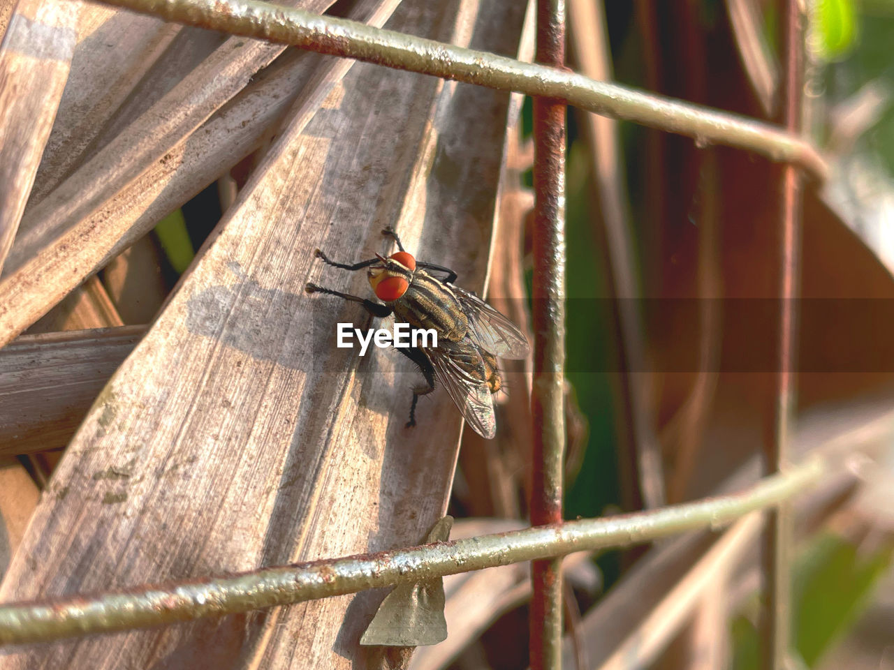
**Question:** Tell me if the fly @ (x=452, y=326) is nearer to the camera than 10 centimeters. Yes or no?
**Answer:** Yes.

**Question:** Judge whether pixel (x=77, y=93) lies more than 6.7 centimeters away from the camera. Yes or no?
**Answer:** No.

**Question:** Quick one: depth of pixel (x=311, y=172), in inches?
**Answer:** The camera is 2.0 inches from pixel (x=311, y=172).

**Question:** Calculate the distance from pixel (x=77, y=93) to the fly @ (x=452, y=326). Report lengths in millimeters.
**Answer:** They're about 28 millimeters apart.

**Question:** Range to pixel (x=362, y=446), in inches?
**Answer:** 1.9 inches, roughly.

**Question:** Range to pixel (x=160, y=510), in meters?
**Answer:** That's 0.044 meters.

